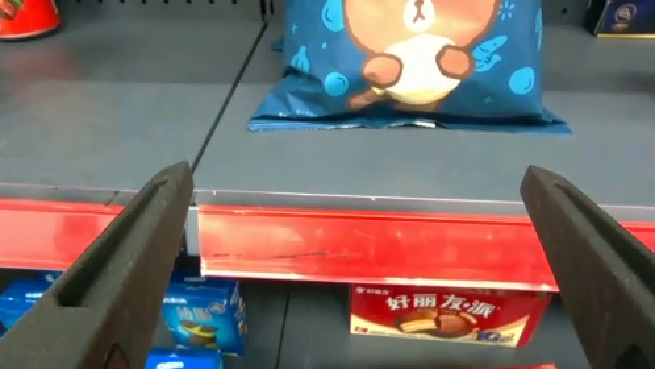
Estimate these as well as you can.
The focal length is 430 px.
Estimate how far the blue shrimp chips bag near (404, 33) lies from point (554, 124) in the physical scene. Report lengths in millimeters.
132 millimeters
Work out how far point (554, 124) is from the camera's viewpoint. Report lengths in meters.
0.295 meters
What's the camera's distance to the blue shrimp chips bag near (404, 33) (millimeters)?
244 millimeters
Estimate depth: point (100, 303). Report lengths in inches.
3.0 inches
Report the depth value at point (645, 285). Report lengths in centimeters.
8.0 centimeters
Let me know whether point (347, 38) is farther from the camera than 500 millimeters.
no
